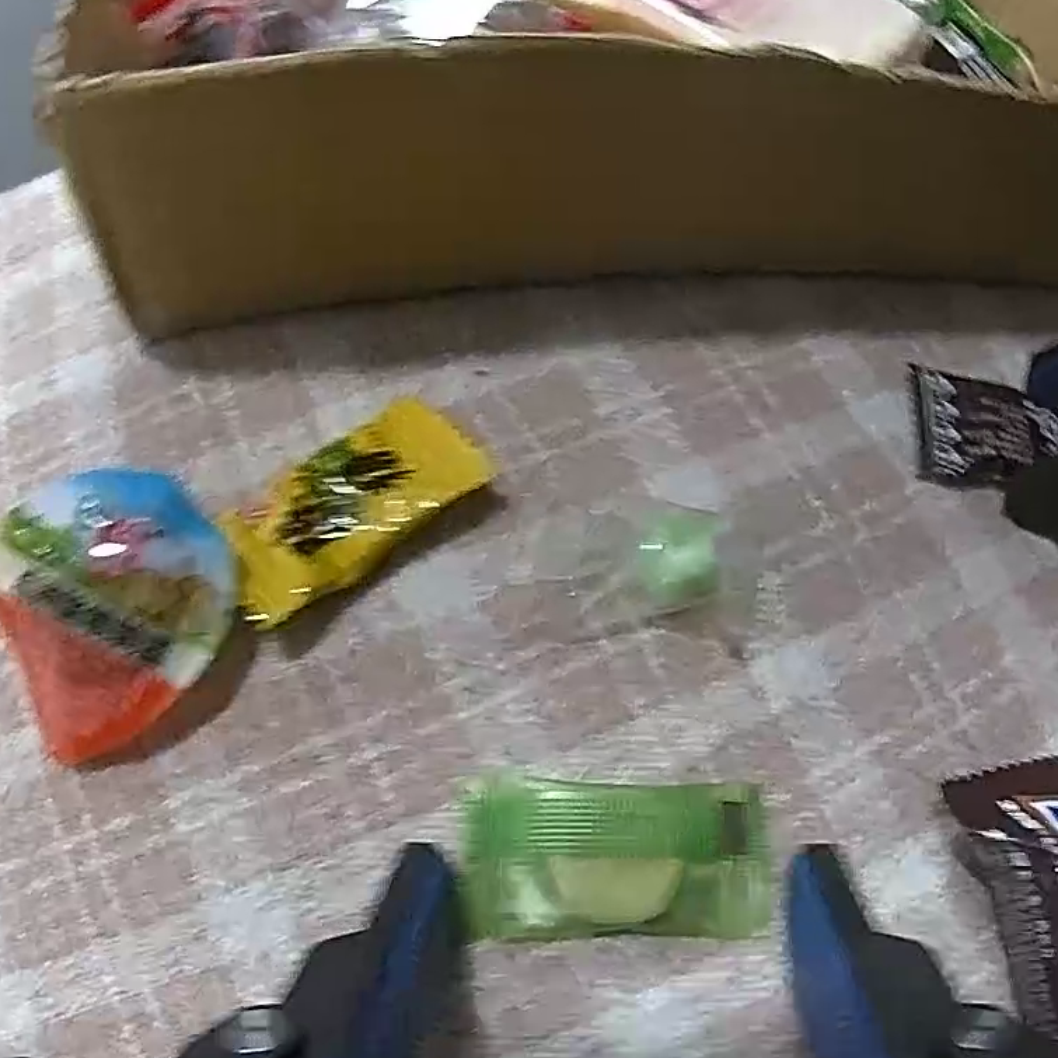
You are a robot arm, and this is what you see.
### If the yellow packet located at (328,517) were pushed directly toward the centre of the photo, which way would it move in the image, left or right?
right

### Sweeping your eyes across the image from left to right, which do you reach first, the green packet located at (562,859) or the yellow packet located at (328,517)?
the yellow packet

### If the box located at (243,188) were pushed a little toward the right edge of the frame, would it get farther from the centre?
no

